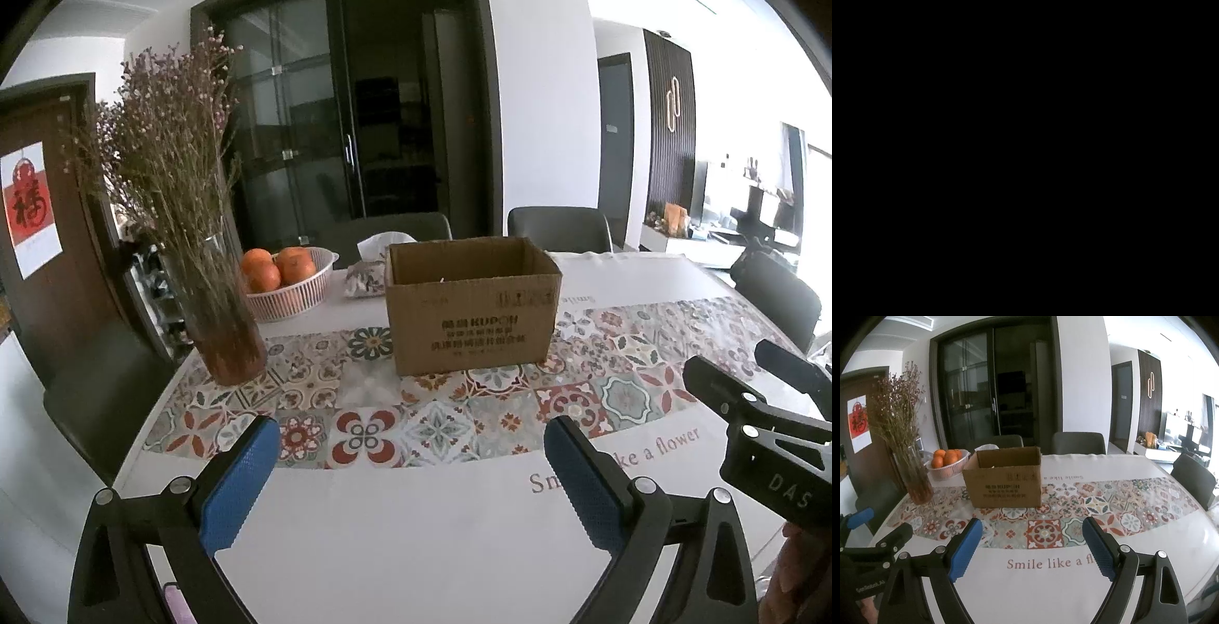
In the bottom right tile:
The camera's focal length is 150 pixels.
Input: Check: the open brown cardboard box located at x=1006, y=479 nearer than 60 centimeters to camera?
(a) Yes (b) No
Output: a
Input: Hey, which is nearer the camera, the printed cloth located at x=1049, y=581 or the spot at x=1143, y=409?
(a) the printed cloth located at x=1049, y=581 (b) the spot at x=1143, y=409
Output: a
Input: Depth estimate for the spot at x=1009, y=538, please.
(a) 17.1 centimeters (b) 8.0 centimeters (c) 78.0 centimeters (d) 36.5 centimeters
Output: d
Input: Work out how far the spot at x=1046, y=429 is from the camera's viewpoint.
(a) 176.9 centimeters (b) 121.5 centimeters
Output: a
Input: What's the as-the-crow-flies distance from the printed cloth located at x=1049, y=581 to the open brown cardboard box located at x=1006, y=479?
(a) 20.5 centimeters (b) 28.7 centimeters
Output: b
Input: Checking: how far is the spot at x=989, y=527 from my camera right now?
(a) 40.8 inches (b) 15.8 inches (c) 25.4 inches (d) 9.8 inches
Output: b
